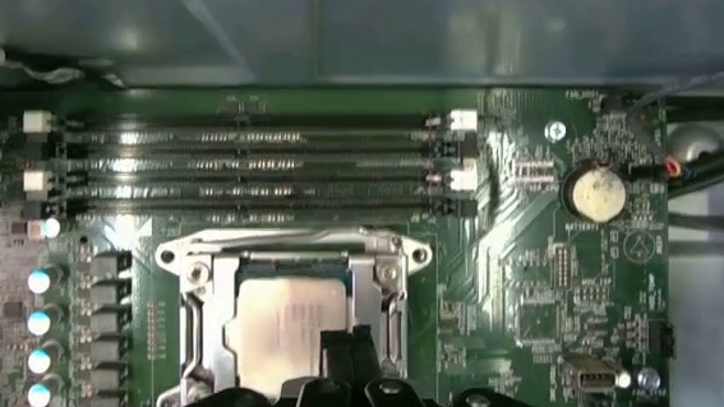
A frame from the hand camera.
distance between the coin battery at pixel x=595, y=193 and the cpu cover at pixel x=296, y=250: 11 centimetres.
